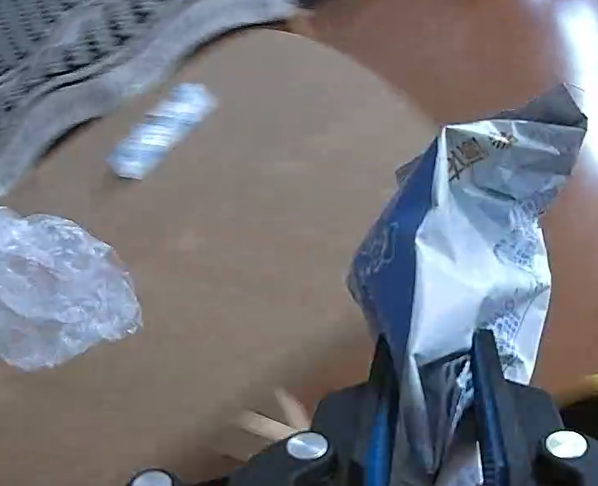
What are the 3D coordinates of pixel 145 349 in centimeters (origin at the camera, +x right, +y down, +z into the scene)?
(-10.1, 6.6, 31.2)

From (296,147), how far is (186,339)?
0.17 meters

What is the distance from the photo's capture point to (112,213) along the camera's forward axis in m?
0.45

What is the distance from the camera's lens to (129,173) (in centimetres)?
47.8

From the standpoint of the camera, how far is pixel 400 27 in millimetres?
1535

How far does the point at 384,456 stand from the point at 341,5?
6.729 feet

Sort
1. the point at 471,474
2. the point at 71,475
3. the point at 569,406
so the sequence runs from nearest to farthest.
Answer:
the point at 471,474 < the point at 71,475 < the point at 569,406

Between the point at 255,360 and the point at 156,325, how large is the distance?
0.09 metres

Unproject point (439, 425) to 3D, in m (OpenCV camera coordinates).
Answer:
(0.027, 0.038, 0.097)

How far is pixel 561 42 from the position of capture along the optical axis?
3.721 ft

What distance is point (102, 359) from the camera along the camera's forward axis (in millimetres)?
324

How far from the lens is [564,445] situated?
0.07 m

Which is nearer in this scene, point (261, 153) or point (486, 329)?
point (486, 329)

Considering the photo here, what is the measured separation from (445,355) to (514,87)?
1158 millimetres

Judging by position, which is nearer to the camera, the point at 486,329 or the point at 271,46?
the point at 486,329

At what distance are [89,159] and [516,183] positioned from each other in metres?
0.56

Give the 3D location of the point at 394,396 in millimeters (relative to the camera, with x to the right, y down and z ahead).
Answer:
(18, 30, 94)

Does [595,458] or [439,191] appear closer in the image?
[595,458]

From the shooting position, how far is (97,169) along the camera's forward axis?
1.781 feet

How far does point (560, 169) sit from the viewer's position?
0.11m

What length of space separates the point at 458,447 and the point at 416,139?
0.27 metres

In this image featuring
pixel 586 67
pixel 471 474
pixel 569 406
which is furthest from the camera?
pixel 586 67

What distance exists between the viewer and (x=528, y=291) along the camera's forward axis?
0.11 metres
